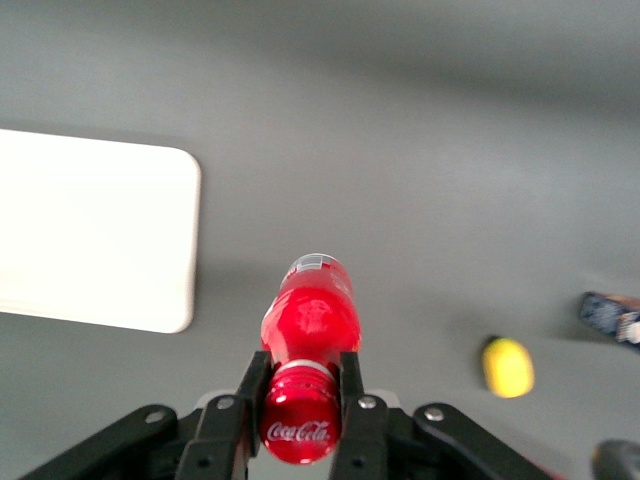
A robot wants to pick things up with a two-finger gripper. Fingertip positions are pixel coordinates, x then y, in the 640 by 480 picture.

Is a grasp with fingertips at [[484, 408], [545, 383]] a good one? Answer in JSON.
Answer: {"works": false, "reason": "misses"}

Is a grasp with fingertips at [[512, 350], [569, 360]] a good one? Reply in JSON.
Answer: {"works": false, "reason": "finger_hits_object"}

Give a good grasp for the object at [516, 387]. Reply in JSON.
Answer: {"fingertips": [[488, 393], [514, 333]]}

